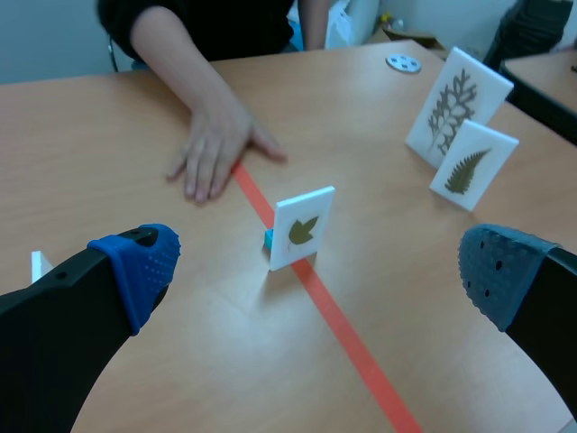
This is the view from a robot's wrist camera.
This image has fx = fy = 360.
Camera distance of the point at (398, 388) in centimeters? Leave out the unit.
Answer: 31.0
Camera distance of the point at (522, 102) in centimeters? Leave out the unit.
Answer: 77.3
Camera distance of the point at (489, 16) in centimeters? Leave out the unit.
Answer: 196.1
